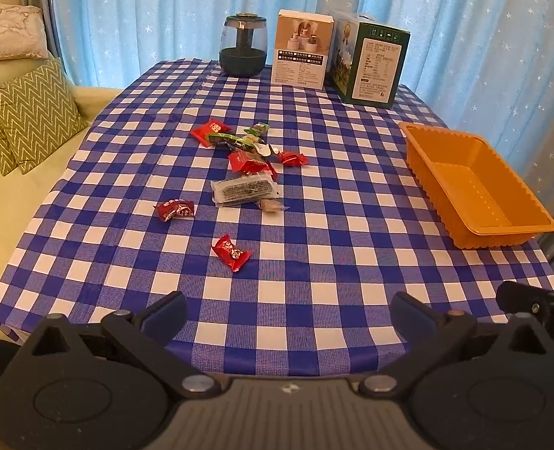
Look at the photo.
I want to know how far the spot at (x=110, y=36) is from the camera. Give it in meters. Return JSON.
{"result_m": 1.027}
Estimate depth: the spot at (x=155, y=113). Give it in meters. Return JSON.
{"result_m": 0.564}
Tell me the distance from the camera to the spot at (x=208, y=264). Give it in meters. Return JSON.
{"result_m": 0.336}
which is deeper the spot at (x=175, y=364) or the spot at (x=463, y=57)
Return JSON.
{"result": "spot at (x=463, y=57)"}
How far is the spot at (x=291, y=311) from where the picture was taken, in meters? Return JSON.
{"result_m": 0.304}
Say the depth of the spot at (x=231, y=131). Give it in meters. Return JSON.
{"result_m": 0.538}
